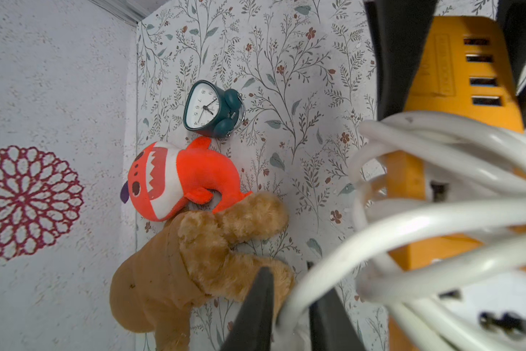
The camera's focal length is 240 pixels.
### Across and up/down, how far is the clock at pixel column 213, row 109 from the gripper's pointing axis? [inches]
You'd move 5.6 in left and 2.2 in down.

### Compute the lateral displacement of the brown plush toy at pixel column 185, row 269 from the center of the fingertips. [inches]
Approximately 5.4 in left.

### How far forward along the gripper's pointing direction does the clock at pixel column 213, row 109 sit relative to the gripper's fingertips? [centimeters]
The clock at pixel column 213, row 109: 32.8 cm.

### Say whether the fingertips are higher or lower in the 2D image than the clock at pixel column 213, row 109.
The fingertips are lower in the 2D image.

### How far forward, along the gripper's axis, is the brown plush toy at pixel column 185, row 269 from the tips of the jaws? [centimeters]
13.7 cm forward.

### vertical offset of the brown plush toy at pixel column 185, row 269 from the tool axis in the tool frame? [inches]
Move 7.1 in down.

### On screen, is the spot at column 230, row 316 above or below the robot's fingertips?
In the photo, the spot at column 230, row 316 is below the robot's fingertips.

